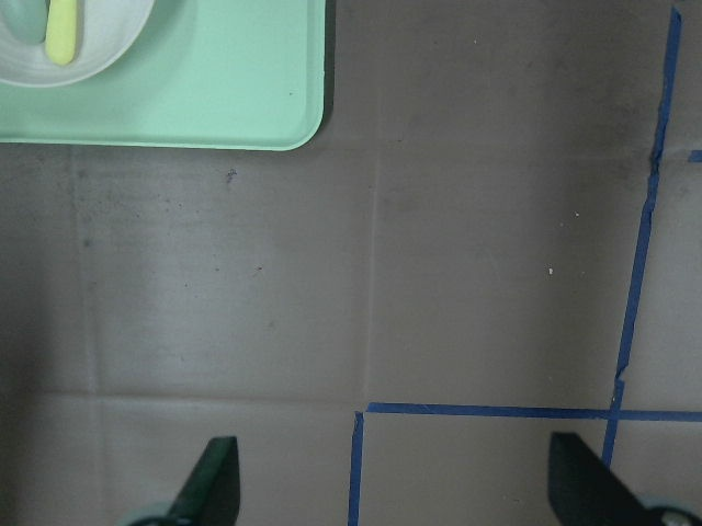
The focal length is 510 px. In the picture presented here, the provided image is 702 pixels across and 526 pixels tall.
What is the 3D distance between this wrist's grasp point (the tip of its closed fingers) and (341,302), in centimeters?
29.0

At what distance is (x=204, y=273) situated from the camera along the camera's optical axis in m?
0.444

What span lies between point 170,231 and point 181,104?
10.6 centimetres

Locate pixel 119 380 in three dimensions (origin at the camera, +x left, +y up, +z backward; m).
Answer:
(0.214, -0.108, -0.466)

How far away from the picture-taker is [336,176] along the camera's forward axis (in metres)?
0.425

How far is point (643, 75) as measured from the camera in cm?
40.6

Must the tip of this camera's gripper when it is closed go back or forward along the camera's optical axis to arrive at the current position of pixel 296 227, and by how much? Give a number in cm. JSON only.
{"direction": "forward", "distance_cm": 27.4}

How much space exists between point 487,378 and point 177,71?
0.372m

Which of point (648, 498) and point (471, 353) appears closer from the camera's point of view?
point (471, 353)

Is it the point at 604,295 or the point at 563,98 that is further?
the point at 604,295

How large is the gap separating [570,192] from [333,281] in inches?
8.39

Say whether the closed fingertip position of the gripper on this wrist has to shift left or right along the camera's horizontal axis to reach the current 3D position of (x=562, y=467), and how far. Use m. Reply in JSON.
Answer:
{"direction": "right", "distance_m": 0.044}

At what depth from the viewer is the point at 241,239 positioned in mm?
437

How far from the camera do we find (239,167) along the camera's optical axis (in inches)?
16.69

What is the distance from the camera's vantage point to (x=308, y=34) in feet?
1.312

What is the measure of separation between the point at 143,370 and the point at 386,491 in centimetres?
25.5

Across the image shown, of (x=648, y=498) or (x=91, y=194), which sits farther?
(x=648, y=498)

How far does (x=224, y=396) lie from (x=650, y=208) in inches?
16.03

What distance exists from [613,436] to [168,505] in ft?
1.407

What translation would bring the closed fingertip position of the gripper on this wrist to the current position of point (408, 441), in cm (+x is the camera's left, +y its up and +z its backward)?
(-4.0, -10.9, -31.6)

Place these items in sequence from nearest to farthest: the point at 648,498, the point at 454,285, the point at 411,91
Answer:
the point at 411,91 < the point at 454,285 < the point at 648,498

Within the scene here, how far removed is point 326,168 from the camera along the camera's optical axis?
1.389 feet

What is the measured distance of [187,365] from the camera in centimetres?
46.2

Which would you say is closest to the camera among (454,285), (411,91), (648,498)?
(411,91)

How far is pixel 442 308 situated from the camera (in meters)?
0.449

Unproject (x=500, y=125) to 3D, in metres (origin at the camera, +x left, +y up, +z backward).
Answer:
(-0.120, 0.112, -0.415)

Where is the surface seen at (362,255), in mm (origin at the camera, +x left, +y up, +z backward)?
(-8, 6, -439)
